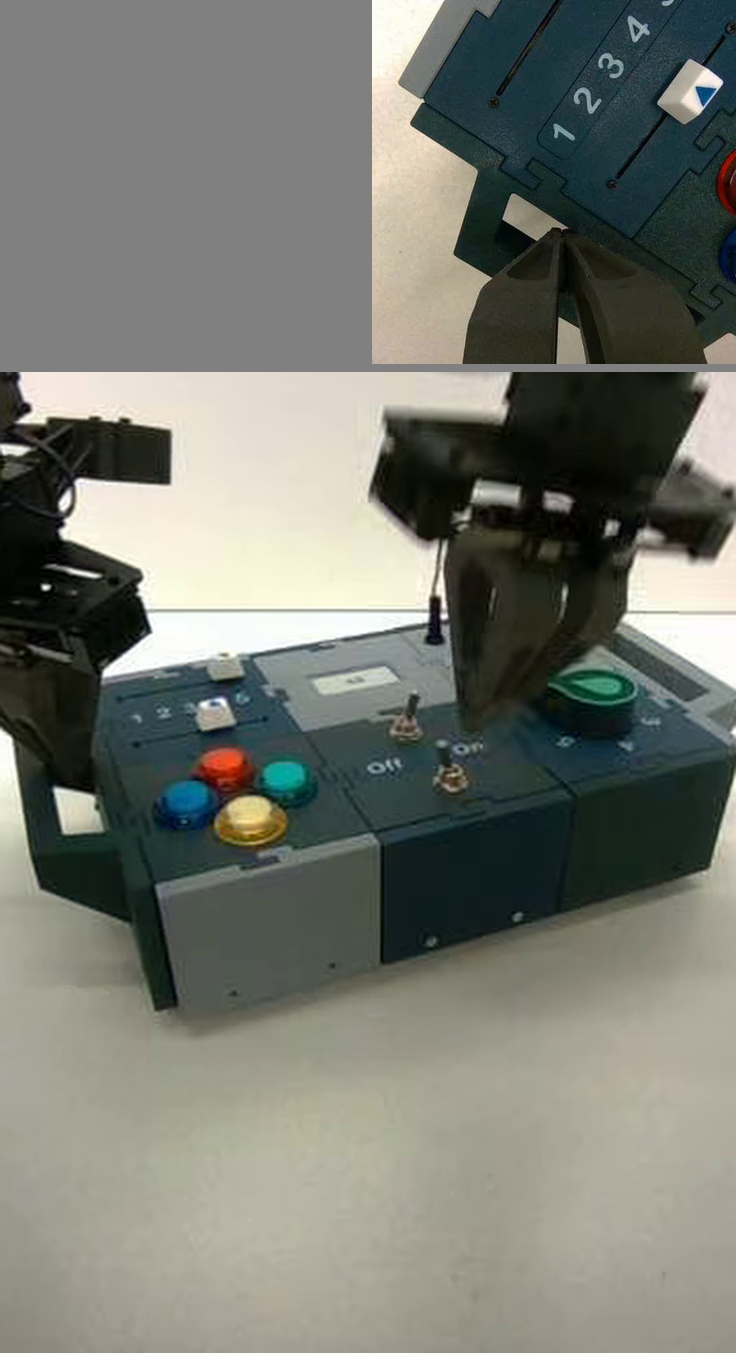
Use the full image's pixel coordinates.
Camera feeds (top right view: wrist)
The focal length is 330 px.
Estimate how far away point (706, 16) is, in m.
0.111
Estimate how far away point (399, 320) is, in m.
0.172
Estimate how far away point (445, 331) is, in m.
0.176
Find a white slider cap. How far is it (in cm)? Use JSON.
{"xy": [690, 91], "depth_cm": 10.3}
